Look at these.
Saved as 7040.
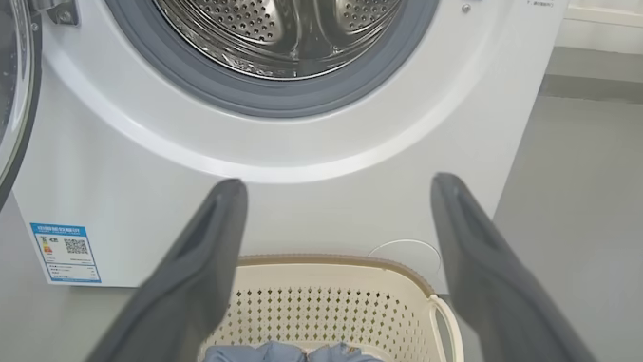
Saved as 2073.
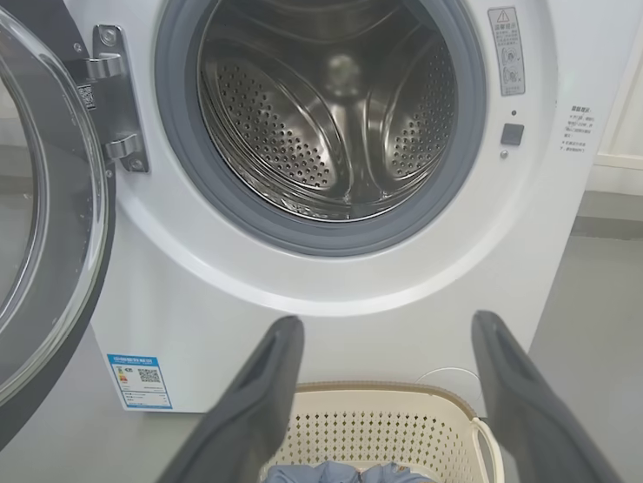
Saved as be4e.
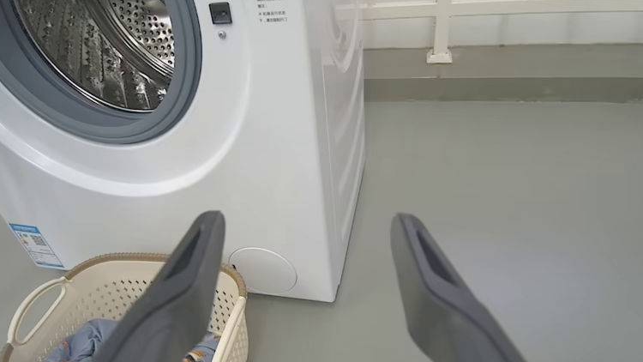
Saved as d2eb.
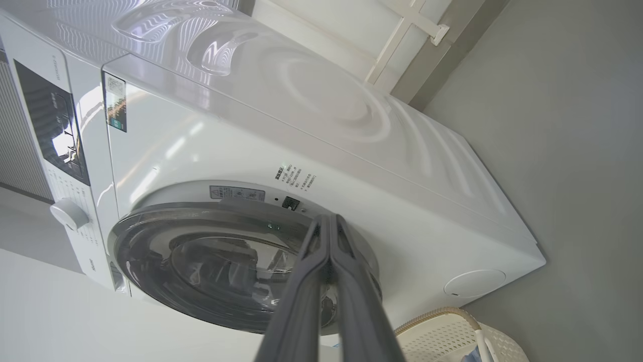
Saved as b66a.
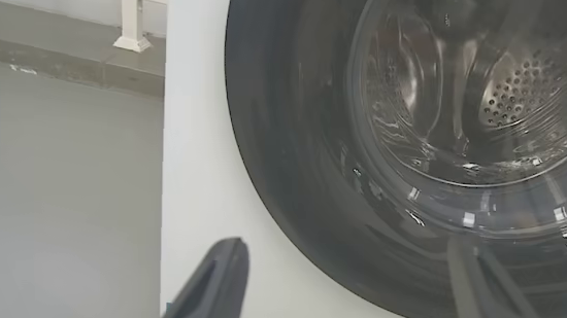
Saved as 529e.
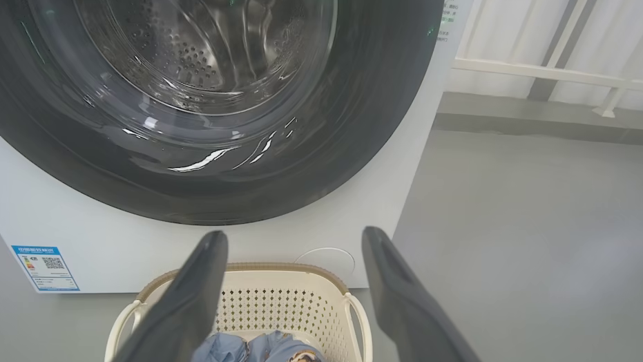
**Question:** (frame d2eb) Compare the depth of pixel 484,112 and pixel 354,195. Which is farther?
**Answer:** Pixel 484,112, I'd say.

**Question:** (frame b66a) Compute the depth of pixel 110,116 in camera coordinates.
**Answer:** About 1.16 m from the camera.

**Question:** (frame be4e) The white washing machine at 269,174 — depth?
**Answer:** I'd estimate 0.52 m.

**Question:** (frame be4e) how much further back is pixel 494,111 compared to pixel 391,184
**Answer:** Approximately 0.20 m.

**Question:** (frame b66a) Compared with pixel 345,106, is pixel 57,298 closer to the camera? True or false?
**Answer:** False.

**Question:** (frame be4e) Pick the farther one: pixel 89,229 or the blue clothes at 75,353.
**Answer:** Pixel 89,229 lies farther out.

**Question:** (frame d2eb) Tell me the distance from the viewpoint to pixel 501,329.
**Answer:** Pixel 501,329 sits about 0.44 m away.

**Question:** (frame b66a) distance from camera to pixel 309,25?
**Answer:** Maybe 0.39 m.

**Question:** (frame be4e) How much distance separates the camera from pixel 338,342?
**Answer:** Depth: 0.62 m.

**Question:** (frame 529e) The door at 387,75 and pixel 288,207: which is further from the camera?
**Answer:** That would be pixel 288,207.

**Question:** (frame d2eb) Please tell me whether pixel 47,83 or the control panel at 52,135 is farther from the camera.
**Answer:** The control panel at 52,135 lies farther out.

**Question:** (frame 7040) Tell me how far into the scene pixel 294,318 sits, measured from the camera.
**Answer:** It's 0.61 m away.

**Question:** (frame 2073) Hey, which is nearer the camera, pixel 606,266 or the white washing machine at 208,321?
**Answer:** It looks like the white washing machine at 208,321 is nearer.

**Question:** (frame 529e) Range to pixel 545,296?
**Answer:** Close to 0.68 m.

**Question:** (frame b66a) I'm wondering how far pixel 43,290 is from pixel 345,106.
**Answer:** About 0.52 m apart.

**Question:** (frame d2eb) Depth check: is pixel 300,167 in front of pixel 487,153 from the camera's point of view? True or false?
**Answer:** True.

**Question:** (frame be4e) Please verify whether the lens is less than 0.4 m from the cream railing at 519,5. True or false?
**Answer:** False.

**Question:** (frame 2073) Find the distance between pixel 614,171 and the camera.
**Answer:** The depth is 1.31 m.

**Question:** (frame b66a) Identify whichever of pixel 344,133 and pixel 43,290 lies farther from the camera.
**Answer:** Pixel 43,290 is the more distant one.

